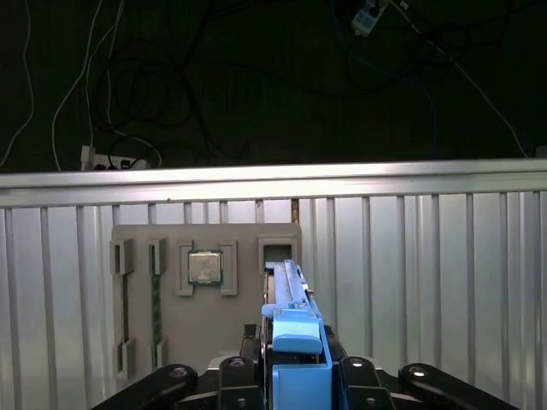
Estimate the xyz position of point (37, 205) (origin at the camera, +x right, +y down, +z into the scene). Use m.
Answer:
(-0.259, -0.005, 0.366)

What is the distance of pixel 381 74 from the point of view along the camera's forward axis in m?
1.18

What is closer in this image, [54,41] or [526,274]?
[526,274]

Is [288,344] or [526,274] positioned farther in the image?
[526,274]

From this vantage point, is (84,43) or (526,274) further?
(84,43)

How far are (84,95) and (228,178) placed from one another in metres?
1.07

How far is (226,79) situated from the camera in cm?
116.5

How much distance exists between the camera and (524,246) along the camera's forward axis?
38.1 cm

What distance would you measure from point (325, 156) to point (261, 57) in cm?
40.6

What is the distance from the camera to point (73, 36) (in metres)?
1.16

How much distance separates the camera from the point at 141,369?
1.192 ft

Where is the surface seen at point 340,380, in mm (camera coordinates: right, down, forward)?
(22, 57, 112)

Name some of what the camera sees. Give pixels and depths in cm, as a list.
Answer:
- chip [205, 266]: 35.3 cm
- grey tray [205, 330]: 36.7 cm

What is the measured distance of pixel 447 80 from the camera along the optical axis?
1188 mm

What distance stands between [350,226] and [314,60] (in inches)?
37.83

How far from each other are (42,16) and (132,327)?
1299mm

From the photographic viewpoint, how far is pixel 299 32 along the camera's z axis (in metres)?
1.16

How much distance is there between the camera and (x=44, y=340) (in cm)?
37.1
